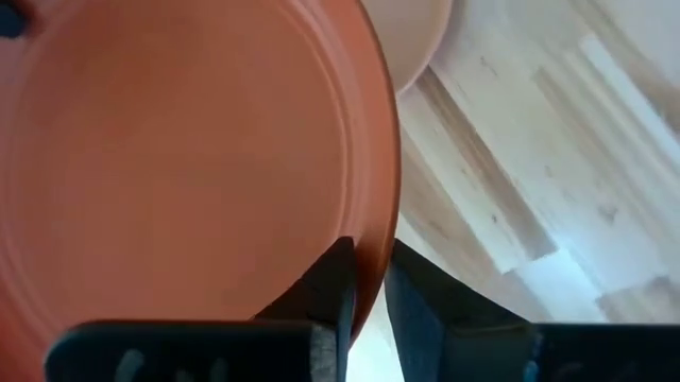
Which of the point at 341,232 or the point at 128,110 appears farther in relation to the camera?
the point at 128,110

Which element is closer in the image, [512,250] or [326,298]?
[326,298]

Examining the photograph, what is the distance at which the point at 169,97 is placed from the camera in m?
0.137

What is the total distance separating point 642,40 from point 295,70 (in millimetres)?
211

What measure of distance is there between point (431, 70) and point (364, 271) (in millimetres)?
208

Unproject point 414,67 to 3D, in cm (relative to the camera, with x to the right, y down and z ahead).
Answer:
(5.3, -9.3, 25.2)

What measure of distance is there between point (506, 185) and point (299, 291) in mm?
224

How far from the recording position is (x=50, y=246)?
0.481 feet

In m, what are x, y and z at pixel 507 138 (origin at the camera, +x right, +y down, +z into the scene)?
(0.118, -0.040, 0.244)

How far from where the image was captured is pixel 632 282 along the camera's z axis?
0.225 metres

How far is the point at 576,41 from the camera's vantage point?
0.699 ft

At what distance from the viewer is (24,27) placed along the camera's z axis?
14.1 cm

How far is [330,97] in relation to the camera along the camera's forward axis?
0.118 metres

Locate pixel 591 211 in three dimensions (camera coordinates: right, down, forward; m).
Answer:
(0.167, 0.012, 0.228)

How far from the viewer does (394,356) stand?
332mm

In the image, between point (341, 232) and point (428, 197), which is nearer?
point (341, 232)

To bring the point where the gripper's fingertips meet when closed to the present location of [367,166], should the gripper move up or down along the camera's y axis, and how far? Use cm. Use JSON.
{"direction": "up", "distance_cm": 2.8}

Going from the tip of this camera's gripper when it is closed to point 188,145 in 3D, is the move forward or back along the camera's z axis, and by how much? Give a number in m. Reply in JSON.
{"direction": "forward", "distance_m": 0.027}

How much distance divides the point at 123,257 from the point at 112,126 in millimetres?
55

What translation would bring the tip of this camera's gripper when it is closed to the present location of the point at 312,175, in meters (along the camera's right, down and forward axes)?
(-0.021, -0.026, 0.014)

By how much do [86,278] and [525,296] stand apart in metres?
0.277

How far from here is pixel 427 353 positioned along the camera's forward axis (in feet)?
0.232

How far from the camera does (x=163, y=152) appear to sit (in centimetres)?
13.9

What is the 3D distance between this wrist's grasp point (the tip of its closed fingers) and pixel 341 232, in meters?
0.015

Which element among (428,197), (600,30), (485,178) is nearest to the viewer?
(600,30)

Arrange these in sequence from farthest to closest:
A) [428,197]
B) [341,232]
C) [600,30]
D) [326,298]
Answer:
1. [428,197]
2. [600,30]
3. [341,232]
4. [326,298]

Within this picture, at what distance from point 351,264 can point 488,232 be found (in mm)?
211
